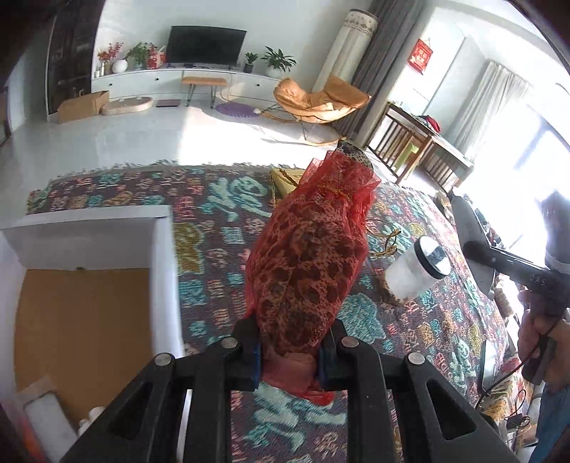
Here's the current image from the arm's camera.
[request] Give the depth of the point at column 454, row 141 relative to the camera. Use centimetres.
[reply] 227.5
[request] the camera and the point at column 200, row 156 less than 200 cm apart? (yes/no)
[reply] Yes
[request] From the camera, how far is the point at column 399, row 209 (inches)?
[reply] 22.6
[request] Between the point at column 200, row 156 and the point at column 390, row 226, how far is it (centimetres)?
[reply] 131.1
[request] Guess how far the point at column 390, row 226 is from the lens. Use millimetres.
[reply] 497
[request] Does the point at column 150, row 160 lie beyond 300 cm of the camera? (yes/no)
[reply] No
